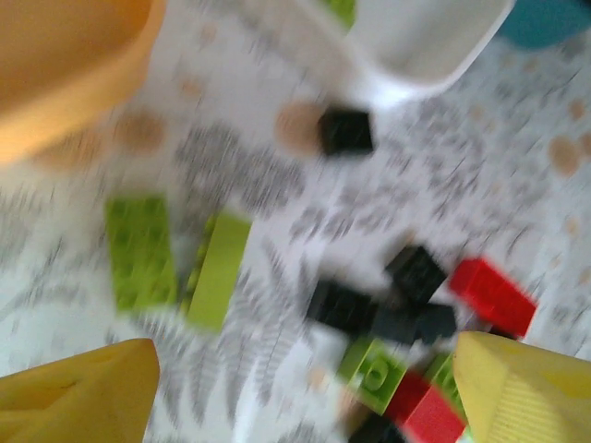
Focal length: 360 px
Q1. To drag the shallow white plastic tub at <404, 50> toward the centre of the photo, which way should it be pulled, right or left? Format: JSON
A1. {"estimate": "left"}

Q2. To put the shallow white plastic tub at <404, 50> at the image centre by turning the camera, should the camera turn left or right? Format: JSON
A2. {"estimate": "right"}

